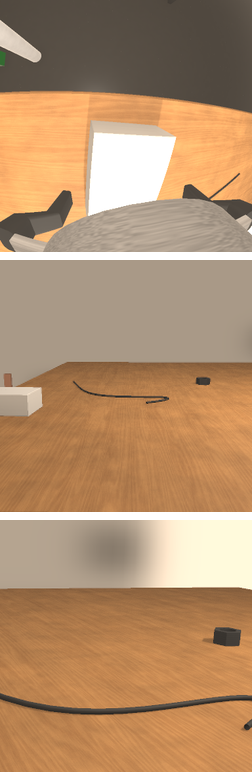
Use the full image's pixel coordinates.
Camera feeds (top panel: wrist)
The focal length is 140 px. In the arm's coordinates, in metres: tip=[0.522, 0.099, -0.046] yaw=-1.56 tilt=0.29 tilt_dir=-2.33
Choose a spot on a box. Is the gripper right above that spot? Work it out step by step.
Box: pixel (125, 164)
Spot straight below the gripper: (116, 170)
Gap right in the picture ≈ 0.008 m
Gap up in the picture ≈ 0.006 m
Picture right, in the arm's axes = (cos(yaw), sin(yaw)) = (cos(-1.56), sin(-1.56)) = (0.011, -1.000)
Picture up, in the arm's axes = (-sin(yaw), cos(yaw)) = (1.000, 0.011)
Move = gap right × picture right + gap up × picture up = 0.008 × (0.011, -1.000) + 0.006 × (1.000, 0.011) = (0.006, -0.008) m
New position = tip + move = (0.522, 0.099) + (0.006, -0.008) = (0.528, 0.091) m
Length of the move = √(0.006² + (-0.008)²) = 0.010 m
Lined up (within 0.02 m)? 0.010 < 0.02, so yes
